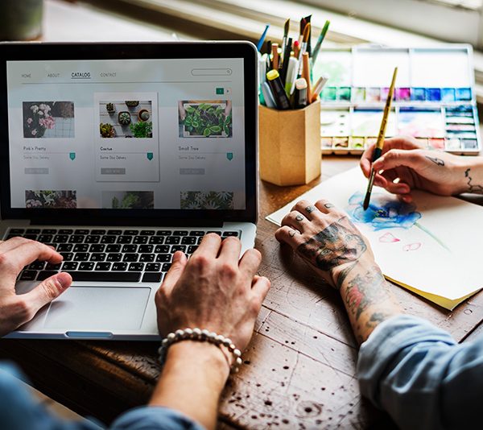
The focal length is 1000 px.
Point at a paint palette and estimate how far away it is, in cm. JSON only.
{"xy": [413, 103], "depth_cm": 138.6}
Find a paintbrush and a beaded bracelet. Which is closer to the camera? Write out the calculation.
Paintbrush: pixel (380, 139), depth ≈ 127.6 cm
Beaded bracelet: pixel (200, 338), depth ≈ 98.3 cm
Depths: 98.3 < 127.6
Closer to the camera: beaded bracelet
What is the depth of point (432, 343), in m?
0.957
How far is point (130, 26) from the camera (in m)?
1.726
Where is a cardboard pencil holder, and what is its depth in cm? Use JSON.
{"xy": [290, 145], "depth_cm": 127.7}
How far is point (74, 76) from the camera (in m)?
1.167
